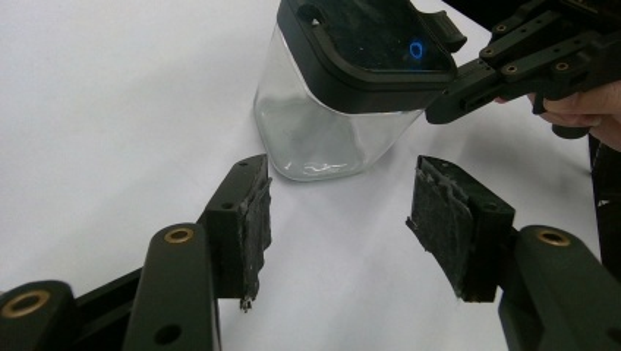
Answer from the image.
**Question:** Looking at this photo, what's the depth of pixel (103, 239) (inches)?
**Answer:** 5.5

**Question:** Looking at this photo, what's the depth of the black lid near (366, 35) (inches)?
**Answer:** 5.3

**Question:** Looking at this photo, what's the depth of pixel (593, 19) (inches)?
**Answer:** 6.7

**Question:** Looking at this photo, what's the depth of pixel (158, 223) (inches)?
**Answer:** 6.0

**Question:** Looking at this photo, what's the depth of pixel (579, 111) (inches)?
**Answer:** 7.6

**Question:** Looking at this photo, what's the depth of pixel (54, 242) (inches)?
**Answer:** 5.2

